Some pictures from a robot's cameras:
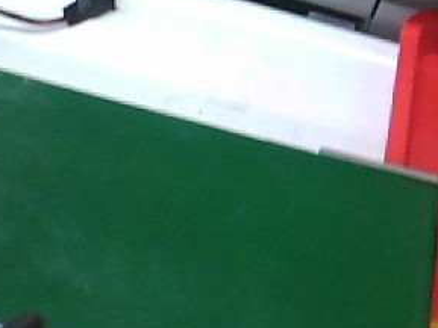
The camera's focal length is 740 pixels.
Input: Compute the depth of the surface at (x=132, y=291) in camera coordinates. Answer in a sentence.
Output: Measured from the camera, the surface at (x=132, y=291) is 38.0 centimeters away.
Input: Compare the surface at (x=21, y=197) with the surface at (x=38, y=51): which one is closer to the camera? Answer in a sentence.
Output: In the depth comparison of the surface at (x=21, y=197) and the surface at (x=38, y=51), the closer one is the surface at (x=21, y=197).
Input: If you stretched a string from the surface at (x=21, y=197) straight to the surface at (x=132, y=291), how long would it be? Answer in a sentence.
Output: From the surface at (x=21, y=197) to the surface at (x=132, y=291) it is 7.9 centimeters.
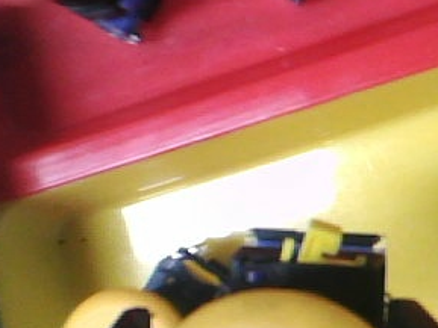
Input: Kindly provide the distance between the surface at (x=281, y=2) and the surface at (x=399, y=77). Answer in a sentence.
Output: The surface at (x=281, y=2) and the surface at (x=399, y=77) are 6.2 centimeters apart.
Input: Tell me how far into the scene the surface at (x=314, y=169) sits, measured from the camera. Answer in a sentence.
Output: The surface at (x=314, y=169) lies at roughly 26.7 centimeters from the camera.
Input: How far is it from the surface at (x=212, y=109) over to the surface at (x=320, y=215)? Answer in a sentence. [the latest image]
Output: The Euclidean distance from the surface at (x=212, y=109) to the surface at (x=320, y=215) measures 5.7 centimeters.
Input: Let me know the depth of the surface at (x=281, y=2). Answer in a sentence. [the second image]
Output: The surface at (x=281, y=2) appears at a camera distance of 26.9 centimeters.
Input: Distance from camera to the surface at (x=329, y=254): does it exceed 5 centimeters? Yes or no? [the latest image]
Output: Yes.
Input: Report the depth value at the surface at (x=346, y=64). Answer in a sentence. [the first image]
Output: In camera coordinates, the surface at (x=346, y=64) has a depth of 56.3 centimeters.
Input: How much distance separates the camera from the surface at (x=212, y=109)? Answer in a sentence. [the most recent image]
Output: Along the camera's viewing axis, the surface at (x=212, y=109) is 24.5 centimeters out.
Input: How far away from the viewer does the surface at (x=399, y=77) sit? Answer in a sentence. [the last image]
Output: Relative to the camera, the surface at (x=399, y=77) sits at a depth of 22.8 centimeters.
